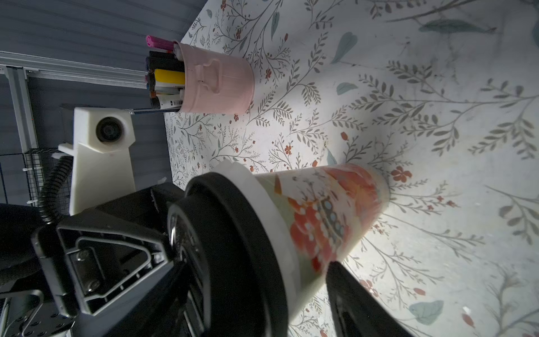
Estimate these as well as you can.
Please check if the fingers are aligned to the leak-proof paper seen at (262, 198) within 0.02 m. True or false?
False

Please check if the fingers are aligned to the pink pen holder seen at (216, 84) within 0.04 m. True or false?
False

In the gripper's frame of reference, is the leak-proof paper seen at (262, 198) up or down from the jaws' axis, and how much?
Up: 3.9 cm

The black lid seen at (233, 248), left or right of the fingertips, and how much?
Left: 1.1 cm

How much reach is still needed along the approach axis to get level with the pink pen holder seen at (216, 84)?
23.4 cm

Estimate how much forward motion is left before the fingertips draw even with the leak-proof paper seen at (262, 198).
0.6 cm

